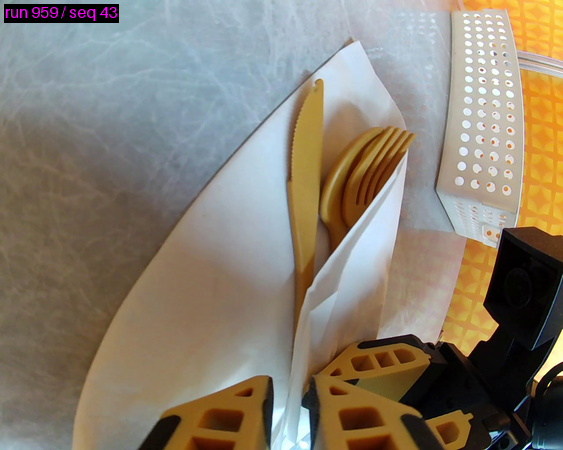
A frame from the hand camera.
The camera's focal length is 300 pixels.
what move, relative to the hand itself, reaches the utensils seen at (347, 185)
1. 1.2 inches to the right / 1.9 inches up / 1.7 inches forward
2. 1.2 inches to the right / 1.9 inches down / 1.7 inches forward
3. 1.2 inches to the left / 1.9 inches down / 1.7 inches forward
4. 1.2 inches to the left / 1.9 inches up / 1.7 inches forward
1
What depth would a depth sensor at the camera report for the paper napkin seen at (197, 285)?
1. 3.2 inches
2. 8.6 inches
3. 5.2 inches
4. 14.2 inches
1
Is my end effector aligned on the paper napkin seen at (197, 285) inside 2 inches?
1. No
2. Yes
2
